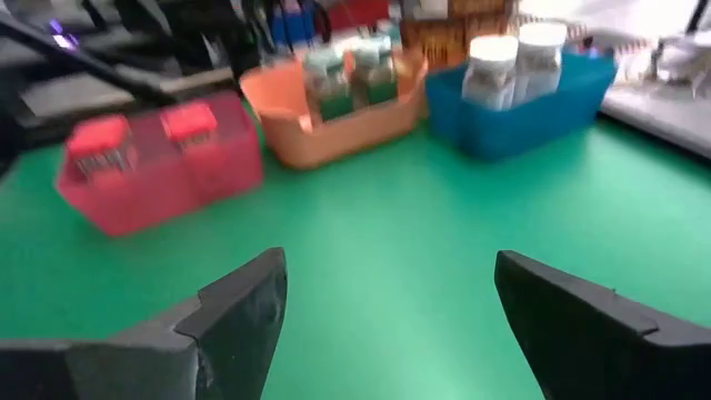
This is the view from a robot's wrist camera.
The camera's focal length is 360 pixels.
[INFO] fingertip-to-green-lidded jar at x=329, y=96 displacement: 43 mm to the left; 27 mm up; 299 mm forward.
[INFO] the orange tray at x=307, y=146 lateral position vs fingertips: 67 mm to the left.
[INFO] forward reach from the fingertips to the orange tray at x=307, y=146: 285 mm.
[INFO] the blue tray at x=492, y=133 lateral displacement relative to the gripper: 122 mm to the right.
